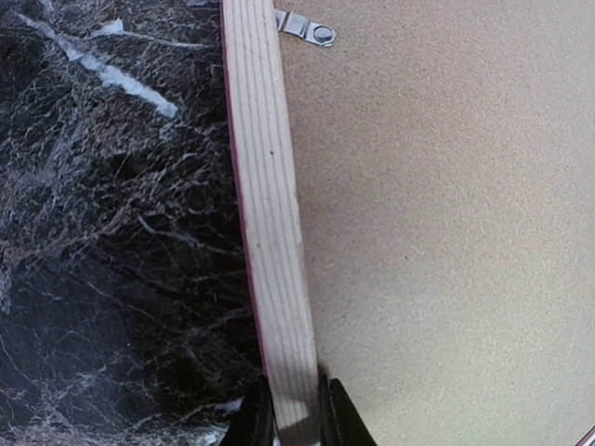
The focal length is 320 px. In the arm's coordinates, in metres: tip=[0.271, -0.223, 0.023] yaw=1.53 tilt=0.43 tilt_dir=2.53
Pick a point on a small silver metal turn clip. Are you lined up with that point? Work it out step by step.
Small silver metal turn clip: pixel (294, 23)
Spot straight below the gripper: (290, 380)
Gap right in the picture ≈ 0.001 m
Gap up in the picture ≈ 0.118 m
Picture right, in the arm's axes = (cos(yaw), sin(yaw)) = (cos(1.53), sin(1.53)) = (0.041, 0.999)
Picture up, in the arm's axes = (-sin(yaw), cos(yaw)) = (-0.999, 0.041)
Move = gap right × picture right + gap up × picture up = 0.001 × (0.041, 0.999) + 0.118 × (-0.999, 0.041) = (-0.118, 0.006) m
Target = tip + move = (0.271, -0.223) + (-0.118, 0.006) = (0.153, -0.217) m
Distance to move = √((-0.118)² + 0.006²) = 0.118 m
Lined up (within 0.02 m)? 0.118 ≥ 0.02, so no
